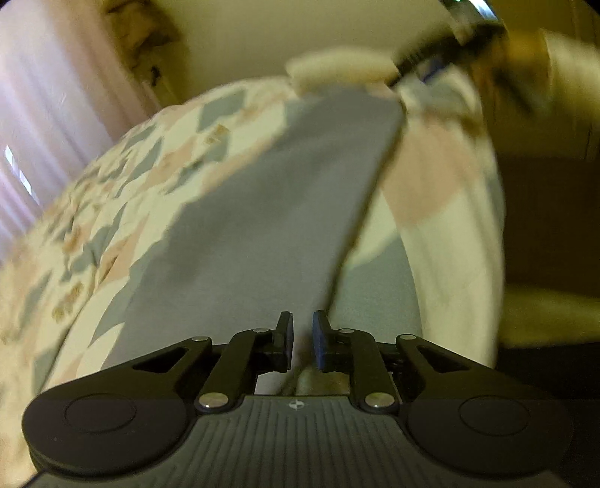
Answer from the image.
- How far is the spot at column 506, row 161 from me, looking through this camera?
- 1102 millimeters
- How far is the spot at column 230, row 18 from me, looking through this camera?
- 1320 millimeters
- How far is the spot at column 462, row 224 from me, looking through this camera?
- 218 millimeters
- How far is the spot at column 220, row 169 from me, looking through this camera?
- 412 millimeters
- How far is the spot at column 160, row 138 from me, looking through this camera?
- 663 millimeters
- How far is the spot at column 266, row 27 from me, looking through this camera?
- 1334 millimeters
